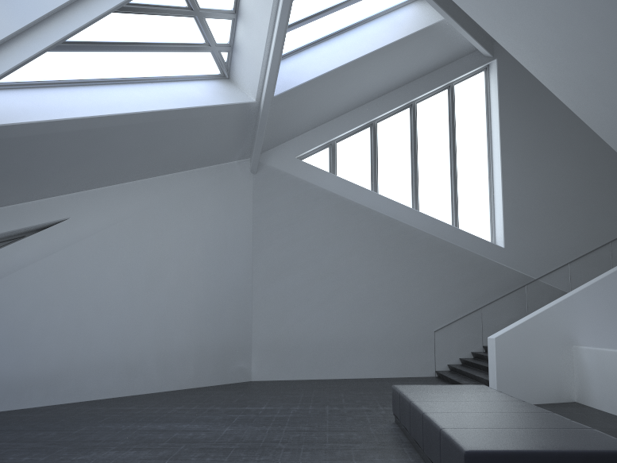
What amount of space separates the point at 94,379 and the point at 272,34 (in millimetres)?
8447

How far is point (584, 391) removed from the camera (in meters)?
13.4

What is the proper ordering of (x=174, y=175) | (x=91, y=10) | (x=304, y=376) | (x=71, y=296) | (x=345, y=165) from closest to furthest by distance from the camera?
1. (x=91, y=10)
2. (x=71, y=296)
3. (x=174, y=175)
4. (x=304, y=376)
5. (x=345, y=165)

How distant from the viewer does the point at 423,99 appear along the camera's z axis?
70.6 feet

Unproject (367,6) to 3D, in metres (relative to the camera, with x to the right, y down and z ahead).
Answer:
(1.58, -6.03, 18.86)

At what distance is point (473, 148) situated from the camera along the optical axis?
21.8 meters

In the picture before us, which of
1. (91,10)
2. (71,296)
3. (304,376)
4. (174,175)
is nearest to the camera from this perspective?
(91,10)

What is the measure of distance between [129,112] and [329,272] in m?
7.70

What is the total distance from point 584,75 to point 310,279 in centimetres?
932

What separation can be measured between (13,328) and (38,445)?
4255mm

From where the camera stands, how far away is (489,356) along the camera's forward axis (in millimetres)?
13352

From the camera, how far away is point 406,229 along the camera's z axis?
797 inches

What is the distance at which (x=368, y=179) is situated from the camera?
68.2 ft

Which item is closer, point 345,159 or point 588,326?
point 588,326

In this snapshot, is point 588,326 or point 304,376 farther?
point 304,376

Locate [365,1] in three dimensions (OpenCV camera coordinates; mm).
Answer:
(1519, -6099, 18674)

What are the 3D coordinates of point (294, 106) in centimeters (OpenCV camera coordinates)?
(-38, -330, 1860)

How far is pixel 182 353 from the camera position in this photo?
16495 millimetres

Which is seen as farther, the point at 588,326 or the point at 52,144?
the point at 588,326

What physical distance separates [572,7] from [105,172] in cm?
951

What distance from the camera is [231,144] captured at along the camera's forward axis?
17958 mm

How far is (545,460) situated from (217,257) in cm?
1292

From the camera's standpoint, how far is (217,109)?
16.4m
